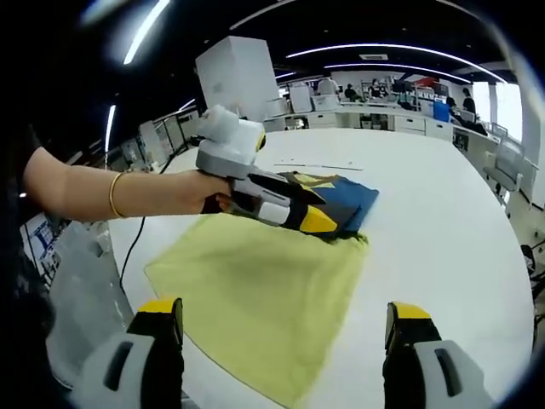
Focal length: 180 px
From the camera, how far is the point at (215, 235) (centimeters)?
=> 33.2 centimeters
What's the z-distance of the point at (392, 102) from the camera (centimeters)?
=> 379.6 centimeters
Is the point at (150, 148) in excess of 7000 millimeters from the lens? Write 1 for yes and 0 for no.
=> 0
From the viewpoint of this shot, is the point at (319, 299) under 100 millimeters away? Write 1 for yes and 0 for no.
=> 0
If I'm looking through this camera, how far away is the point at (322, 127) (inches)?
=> 83.2 inches
